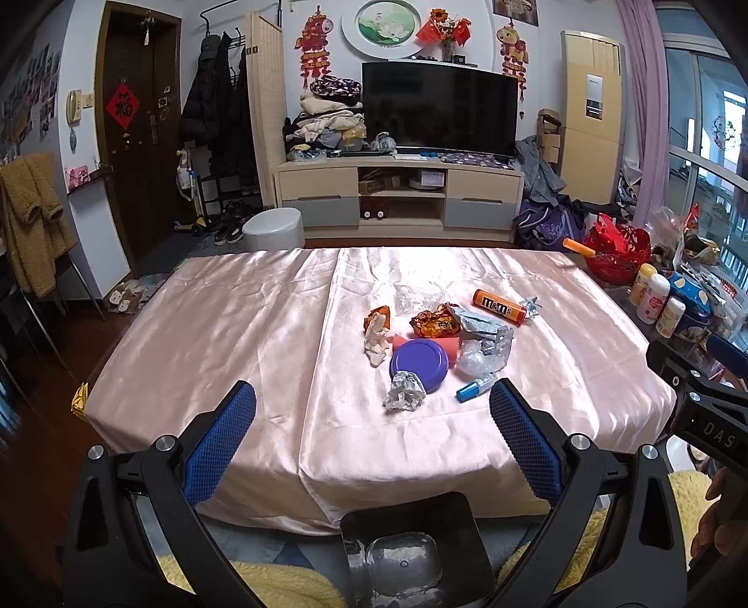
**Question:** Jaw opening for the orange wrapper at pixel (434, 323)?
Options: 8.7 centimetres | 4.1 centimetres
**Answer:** 4.1 centimetres

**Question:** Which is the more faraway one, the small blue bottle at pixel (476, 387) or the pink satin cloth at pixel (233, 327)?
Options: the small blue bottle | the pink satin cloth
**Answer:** the pink satin cloth

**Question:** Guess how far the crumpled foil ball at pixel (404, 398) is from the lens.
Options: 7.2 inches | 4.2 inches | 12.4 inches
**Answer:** 12.4 inches

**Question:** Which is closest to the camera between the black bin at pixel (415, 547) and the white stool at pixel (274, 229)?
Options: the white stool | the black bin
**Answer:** the black bin

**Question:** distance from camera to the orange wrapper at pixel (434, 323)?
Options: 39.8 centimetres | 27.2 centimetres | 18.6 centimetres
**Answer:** 39.8 centimetres

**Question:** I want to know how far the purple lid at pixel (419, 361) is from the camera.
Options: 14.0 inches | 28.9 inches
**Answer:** 14.0 inches

